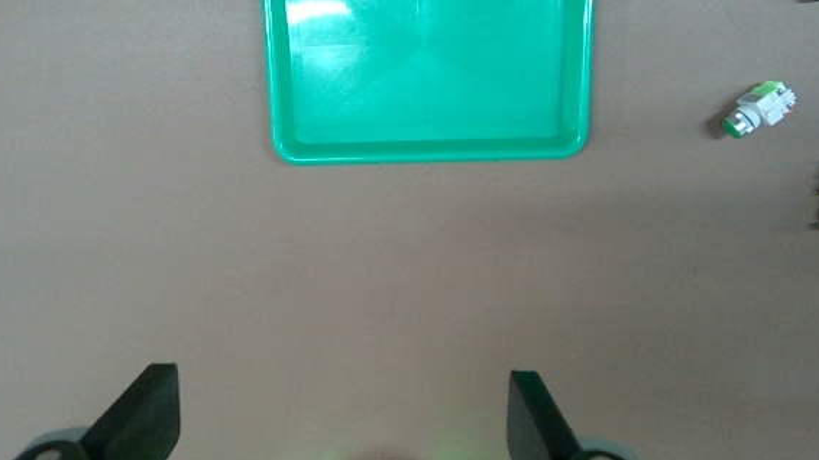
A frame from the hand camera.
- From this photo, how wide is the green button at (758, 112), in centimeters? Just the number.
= 4.1
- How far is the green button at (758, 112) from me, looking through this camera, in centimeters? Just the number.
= 56.8
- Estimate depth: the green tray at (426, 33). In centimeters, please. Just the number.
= 59.6
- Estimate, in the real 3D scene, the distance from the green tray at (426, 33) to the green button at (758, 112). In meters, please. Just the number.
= 0.350
